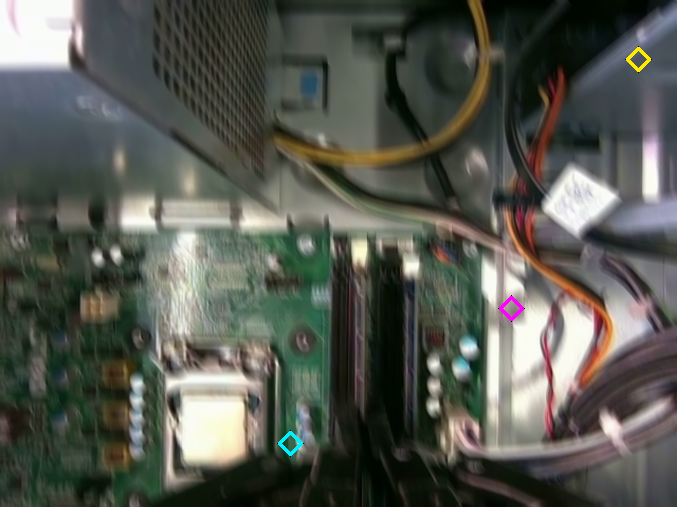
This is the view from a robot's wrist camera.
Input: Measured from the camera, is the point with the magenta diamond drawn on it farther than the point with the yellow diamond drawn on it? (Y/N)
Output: Y.
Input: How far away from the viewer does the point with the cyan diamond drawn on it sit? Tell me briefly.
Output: Close to 7.3 in.
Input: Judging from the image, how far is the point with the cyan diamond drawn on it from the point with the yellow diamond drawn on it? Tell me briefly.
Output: ~7.4 in
